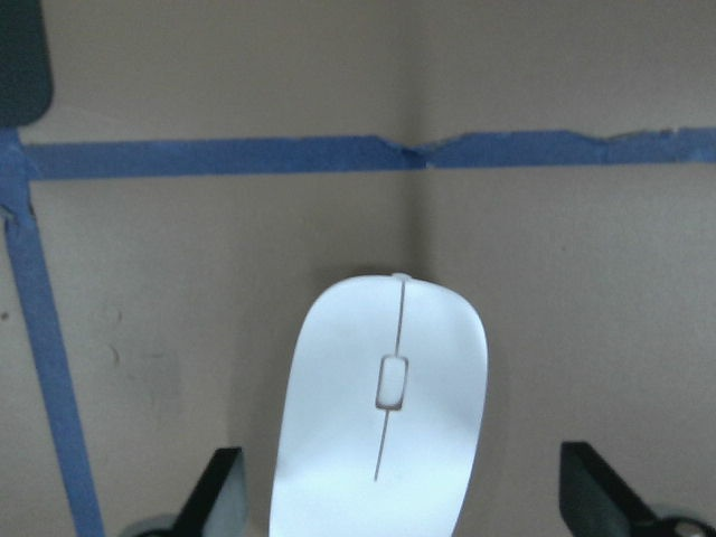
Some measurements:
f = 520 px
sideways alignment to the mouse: left 0.2 inches
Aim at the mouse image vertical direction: up
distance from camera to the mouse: 5.9 inches
